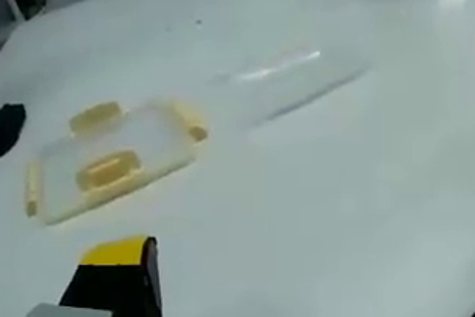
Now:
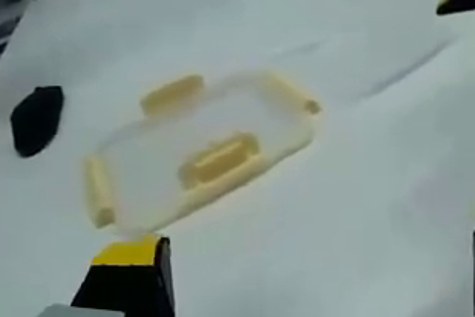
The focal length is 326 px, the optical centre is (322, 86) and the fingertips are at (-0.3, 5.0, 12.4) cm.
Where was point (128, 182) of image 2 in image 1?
[52, 183]
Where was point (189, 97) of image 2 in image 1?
[108, 119]
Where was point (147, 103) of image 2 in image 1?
[74, 122]
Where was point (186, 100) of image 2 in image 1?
[106, 121]
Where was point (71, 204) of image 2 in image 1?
[14, 197]
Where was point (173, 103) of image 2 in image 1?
[96, 123]
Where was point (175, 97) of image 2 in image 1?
[97, 118]
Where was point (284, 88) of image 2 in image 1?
[178, 115]
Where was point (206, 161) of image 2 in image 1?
[95, 170]
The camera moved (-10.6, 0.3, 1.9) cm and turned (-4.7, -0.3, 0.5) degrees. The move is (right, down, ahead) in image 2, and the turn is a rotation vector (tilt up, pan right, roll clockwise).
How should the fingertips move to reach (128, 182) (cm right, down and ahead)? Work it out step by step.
Same point in image 1: (52, 183)
Lens distortion: too large to triangulate
Depth ~ 21.2 cm
Right of the camera ~ -15.1 cm
Down from the camera ~ 7.4 cm
Offset = (right, down, depth) - fingertips = (-15.1, 7.4, 21.2) - (-0.3, 5.0, 12.4) = (-14.8, 2.4, 8.8) cm
Would closing now pinch that exact spot? no
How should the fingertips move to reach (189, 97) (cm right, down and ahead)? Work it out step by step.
Same point in image 1: (108, 119)
Lens distortion: too large to triangulate
Depth ~ 27.6 cm
Right of the camera ~ -12.0 cm
Down from the camera ~ 0.9 cm
Offset = (right, down, depth) - fingertips = (-12.0, 0.9, 27.6) - (-0.3, 5.0, 12.4) = (-11.7, -4.1, 15.2) cm
Would closing now pinch that exact spot? no
